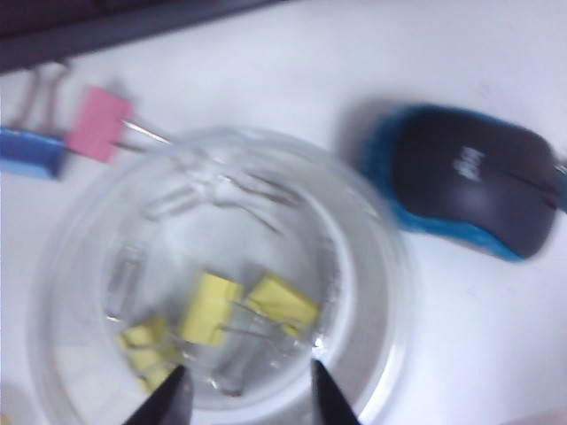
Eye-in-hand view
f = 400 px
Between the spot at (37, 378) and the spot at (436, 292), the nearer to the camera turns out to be the spot at (37, 378).
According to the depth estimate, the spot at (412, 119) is 6.2 inches from the camera.
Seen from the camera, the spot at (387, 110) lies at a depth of 7.2 inches.
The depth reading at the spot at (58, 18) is 5.5 inches.
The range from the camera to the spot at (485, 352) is 7.2 inches.
